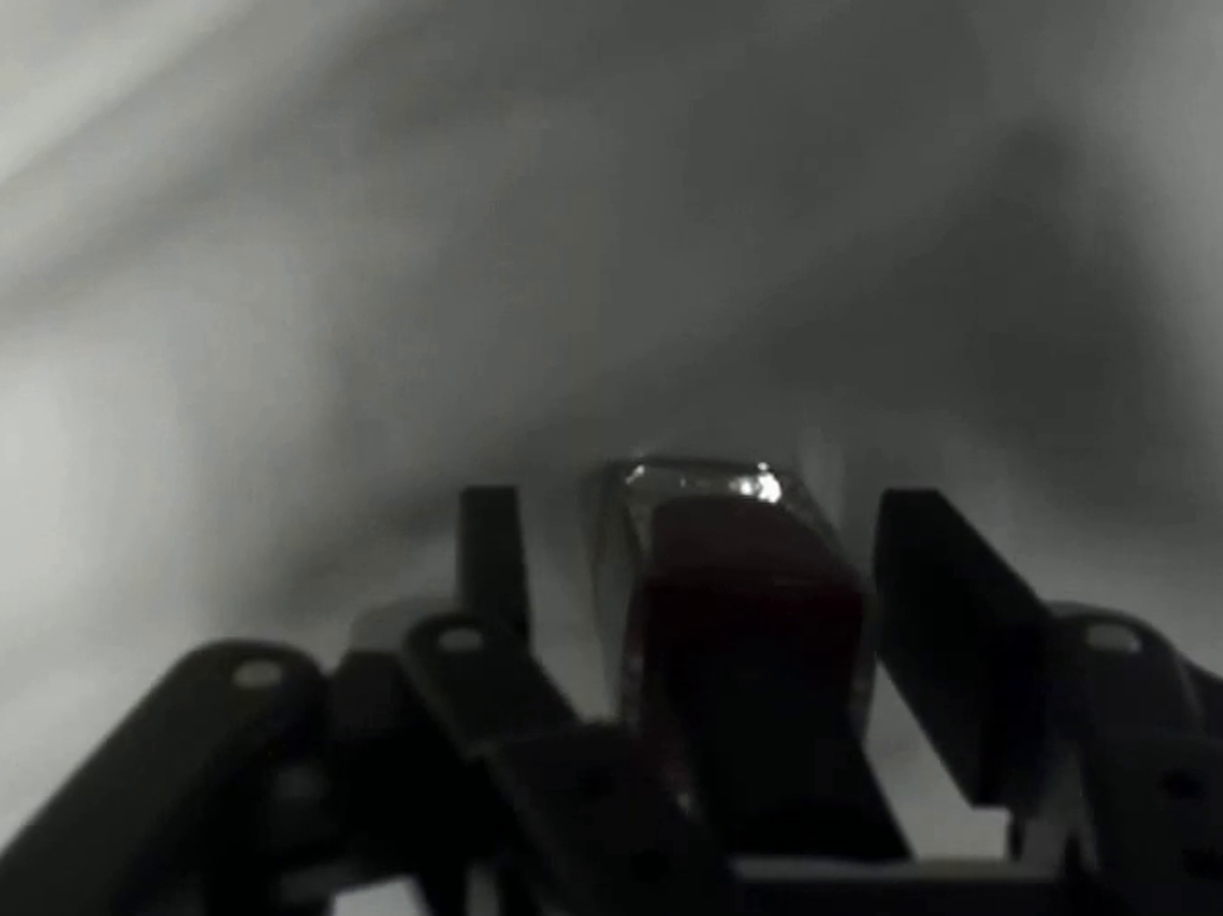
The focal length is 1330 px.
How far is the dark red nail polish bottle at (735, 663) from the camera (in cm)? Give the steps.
Physical size ≈ 2.6 cm
Edge pixels: (618, 681), (867, 643)
Apparent size = √((867 − 618)² + (681 − 643)²) = 252 px
Depth = focal length × physical size ÷ apparent size = 1330 × 2.6 ÷ 252 = 13.7 cm
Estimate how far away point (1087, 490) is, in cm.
17.8
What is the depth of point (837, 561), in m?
0.144
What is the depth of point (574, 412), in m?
0.179
